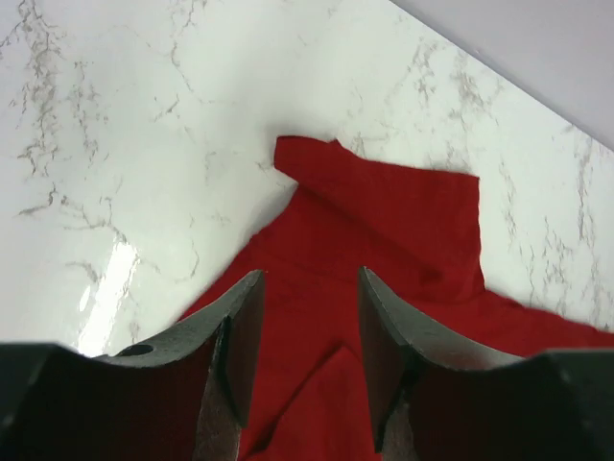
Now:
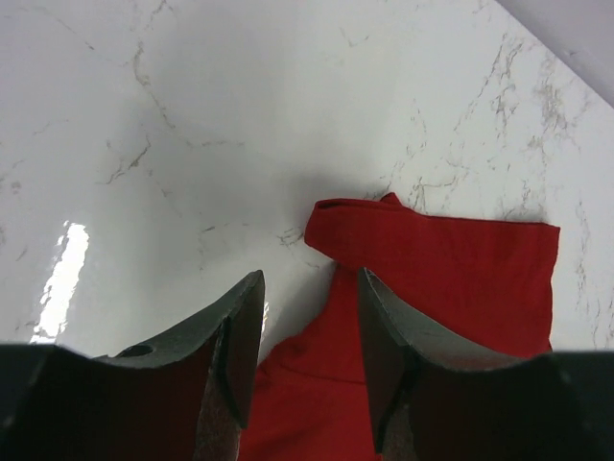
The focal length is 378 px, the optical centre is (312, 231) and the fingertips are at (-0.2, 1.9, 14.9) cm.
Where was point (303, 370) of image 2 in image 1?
[273, 253]
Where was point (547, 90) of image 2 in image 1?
[462, 77]
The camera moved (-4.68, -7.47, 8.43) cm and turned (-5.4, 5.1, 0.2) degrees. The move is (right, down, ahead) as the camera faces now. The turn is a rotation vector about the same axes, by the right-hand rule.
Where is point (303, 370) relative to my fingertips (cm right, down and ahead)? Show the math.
In image 1: (273, 253)
Lens distortion: small
Corrected for the turn = (273, 253) rotated by (5.4, -5.1, -0.2) degrees = (239, 218)
Shift in y = 218 - 370 = -152 px
Pixels from centre = 218 - 231 = -13 px
Depth = (focal length · move down - pixels from centre · move ahead) / shift = (378 · (-7.47) - (-13) · 8.43) / (-152) = (-2823.66 - (-109.59)) / (-152) = -2714.07 / (-152) = 17.9 cm
Right of the camera = (x - centre x) · depth / focal length = (303 - 312) · 17.9 / 378 = -0.4 cm
Down from the camera = (y - centre y) · depth / focal length = (370 - 231) · 17.9 / 378 = 6.6 cm
Offset = (right, down, depth) - fingertips = (-0.4, 6.6, 17.9) - (-0.2, 1.9, 14.9) = (-0.2, 4.7, 3.0) cm
Is that point where the fingertips would close? no
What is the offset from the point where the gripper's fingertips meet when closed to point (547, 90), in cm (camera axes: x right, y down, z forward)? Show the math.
In image 1: (462, 77)
Lens distortion: small
Corrected for the turn = (462, 77) rotated by (5.4, -5.1, -0.2) degrees = (429, 39)
Shift in x = 429 - 547 = -118 px
Pixels from centre = 429 - 312 = 117 px
Depth = (focal length · move right - pixels from centre · move ahead) / shift = (378 · (-4.68) - 117 · 8.43) / (-118) = (-1769.04 - 986.31) / (-118) = -2755.35 / (-118) = 23.4 cm
Right of the camera ≈ 14.8 cm
Down from the camera ≈ -8.9 cm
Offset = (right, down, depth) - fingertips = (14.8, -8.9, 23.4) - (-0.2, 1.9, 14.9) = (15.0, -10.8, 8.5) cm
Is that point where the fingertips would close? no
